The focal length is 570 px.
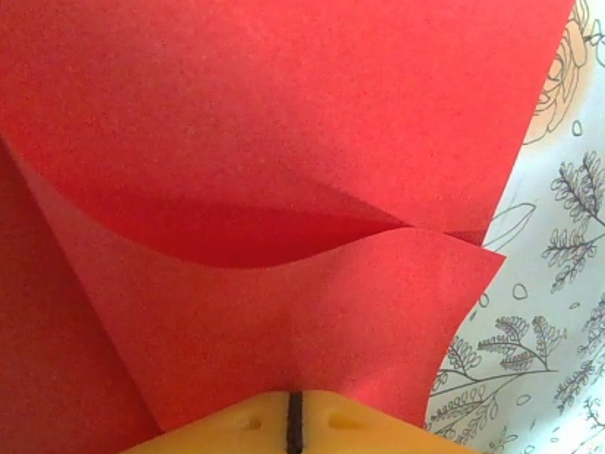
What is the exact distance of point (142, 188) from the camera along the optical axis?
6.6 centimetres

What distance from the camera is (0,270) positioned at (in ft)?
0.195

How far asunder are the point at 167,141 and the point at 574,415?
160mm

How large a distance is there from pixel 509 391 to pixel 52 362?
0.368ft

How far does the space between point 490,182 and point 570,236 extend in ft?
0.129

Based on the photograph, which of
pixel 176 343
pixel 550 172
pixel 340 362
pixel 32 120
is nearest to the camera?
pixel 32 120

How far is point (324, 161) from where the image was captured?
8.1 centimetres

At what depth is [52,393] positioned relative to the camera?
0.068 metres

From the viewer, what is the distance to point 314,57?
0.074 meters

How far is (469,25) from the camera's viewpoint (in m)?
0.089

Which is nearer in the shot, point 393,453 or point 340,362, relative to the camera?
point 393,453

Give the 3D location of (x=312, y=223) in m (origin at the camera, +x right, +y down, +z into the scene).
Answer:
(0.001, -0.001, 0.084)

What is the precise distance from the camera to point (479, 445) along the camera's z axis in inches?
5.62

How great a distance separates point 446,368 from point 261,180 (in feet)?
0.220

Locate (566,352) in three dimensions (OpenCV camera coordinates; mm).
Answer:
(70, 33, 154)

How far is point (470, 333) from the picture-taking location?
122mm

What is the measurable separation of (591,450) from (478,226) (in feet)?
0.422

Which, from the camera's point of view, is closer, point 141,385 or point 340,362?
point 141,385

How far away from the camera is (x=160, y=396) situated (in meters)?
0.078

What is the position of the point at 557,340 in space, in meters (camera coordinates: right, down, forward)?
(0.065, 0.029, 0.149)

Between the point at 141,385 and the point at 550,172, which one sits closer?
the point at 141,385

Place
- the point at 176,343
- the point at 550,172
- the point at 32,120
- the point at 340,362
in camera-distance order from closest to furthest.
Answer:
1. the point at 32,120
2. the point at 176,343
3. the point at 340,362
4. the point at 550,172
